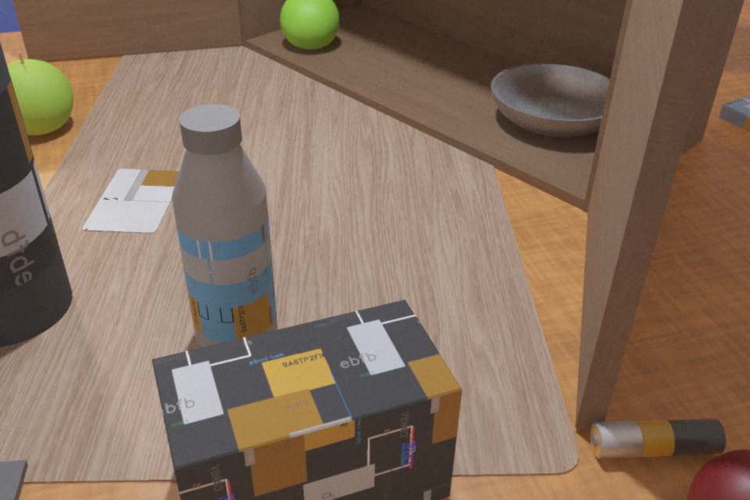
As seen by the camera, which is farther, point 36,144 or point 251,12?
point 251,12

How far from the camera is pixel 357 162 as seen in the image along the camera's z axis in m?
0.642

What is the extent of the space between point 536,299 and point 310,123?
11.43 inches

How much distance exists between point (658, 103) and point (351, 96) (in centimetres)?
46.5

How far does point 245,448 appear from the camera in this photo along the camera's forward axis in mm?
309

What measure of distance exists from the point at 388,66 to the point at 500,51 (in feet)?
0.398

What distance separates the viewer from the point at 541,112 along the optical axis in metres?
0.695

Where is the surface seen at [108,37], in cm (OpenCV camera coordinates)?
(-27.5, -21.9, 79.9)

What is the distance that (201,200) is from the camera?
15.48 inches

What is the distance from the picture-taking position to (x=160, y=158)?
0.643 m

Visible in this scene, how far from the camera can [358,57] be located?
799 millimetres

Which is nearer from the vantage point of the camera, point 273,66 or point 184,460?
point 184,460

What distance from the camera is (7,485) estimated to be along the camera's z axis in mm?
379

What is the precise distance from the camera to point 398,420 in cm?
33.3

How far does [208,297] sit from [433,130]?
314 mm

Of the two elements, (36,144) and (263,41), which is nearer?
(36,144)

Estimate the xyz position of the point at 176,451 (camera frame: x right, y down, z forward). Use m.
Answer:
(-0.079, 0.080, 0.307)
